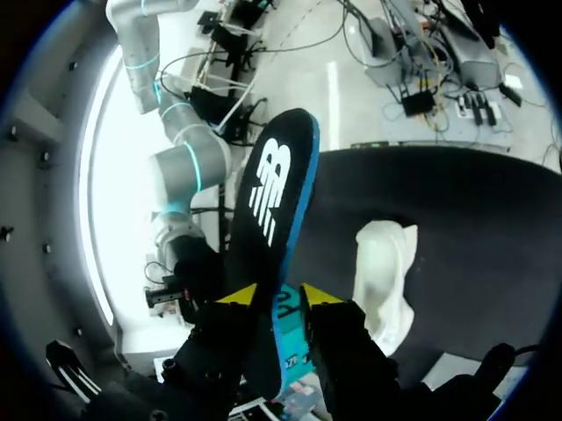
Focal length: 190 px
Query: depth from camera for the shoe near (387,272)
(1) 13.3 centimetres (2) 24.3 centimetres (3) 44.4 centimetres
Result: 2
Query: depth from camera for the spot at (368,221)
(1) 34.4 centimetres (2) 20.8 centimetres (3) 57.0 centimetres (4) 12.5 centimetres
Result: 1
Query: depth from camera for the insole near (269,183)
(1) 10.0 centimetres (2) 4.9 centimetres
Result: 1
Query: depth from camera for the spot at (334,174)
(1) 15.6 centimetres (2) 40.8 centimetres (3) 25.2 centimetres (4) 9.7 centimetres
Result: 2
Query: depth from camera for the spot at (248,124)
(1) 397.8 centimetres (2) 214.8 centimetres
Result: 2
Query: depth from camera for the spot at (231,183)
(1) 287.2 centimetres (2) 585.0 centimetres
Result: 1
